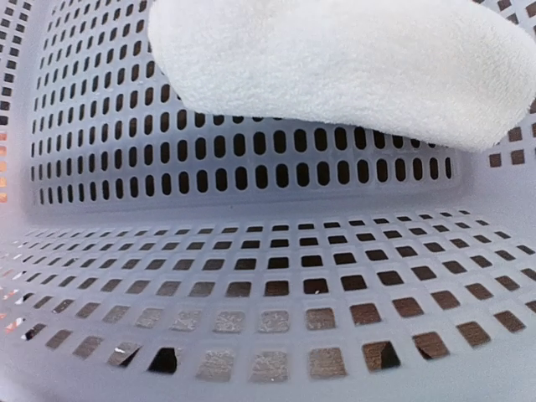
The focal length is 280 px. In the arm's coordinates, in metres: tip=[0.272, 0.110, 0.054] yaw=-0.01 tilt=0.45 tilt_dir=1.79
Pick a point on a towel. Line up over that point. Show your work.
Towel: at (438, 71)
Spot straight below the gripper: (286, 308)
Offset right in the picture ≈ 0.052 m
Offset up in the picture ≈ 0.091 m
Picture right, in the arm's axes = (cos(yaw), sin(yaw)) = (cos(-0.01), sin(-0.01)) = (1.000, -0.010)
Picture up, in the arm's axes = (-sin(yaw), cos(yaw)) = (0.010, 1.000)
Move = offset right × picture right + offset up × picture up = 0.052 × (1.000, -0.010) + 0.091 × (0.010, 1.000) = (0.053, 0.090) m
Target = tip + move = (0.272, 0.110) + (0.053, 0.090) = (0.325, 0.200) m
Length of the move = √(0.053² + 0.090²) = 0.104 m
Already lined up (within 0.02 m)? 0.104 ≥ 0.02, so no
